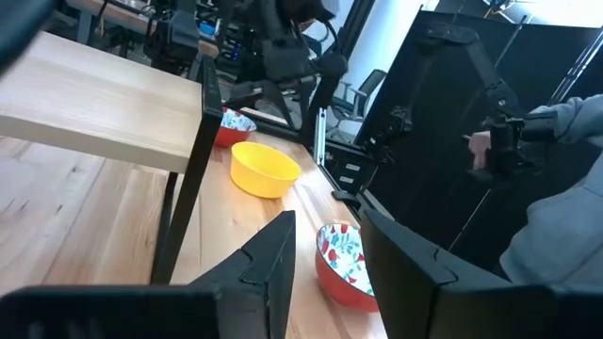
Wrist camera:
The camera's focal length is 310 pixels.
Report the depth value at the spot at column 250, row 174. 18.0 inches
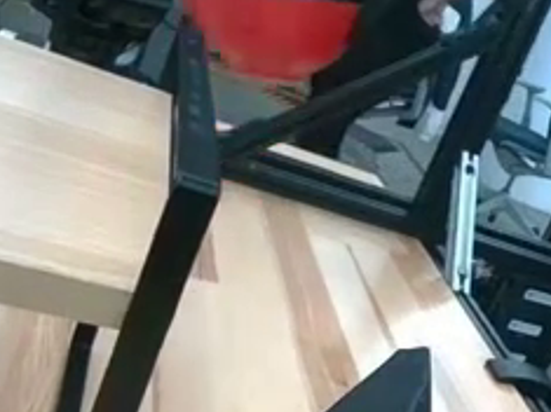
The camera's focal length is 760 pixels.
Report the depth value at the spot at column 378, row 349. 21.1 inches
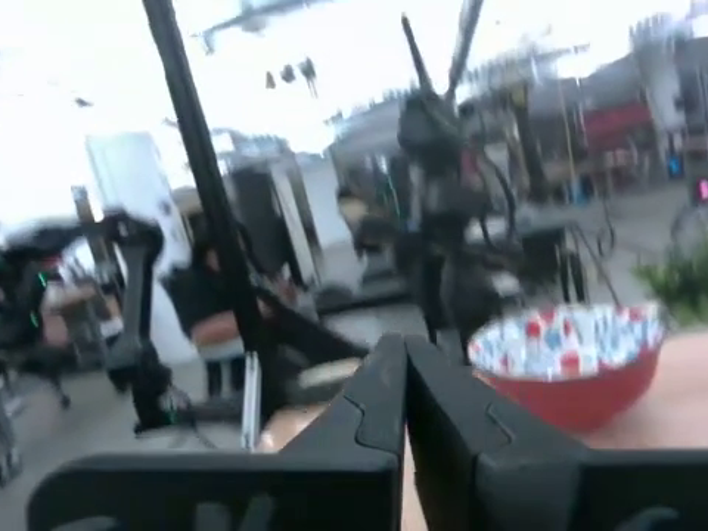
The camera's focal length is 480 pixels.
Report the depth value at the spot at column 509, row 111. 60.3 inches
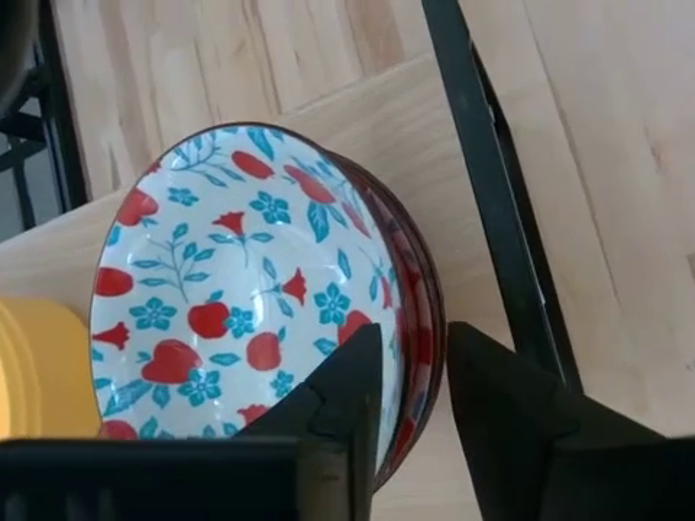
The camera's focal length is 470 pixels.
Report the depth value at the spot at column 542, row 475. 2.3 inches
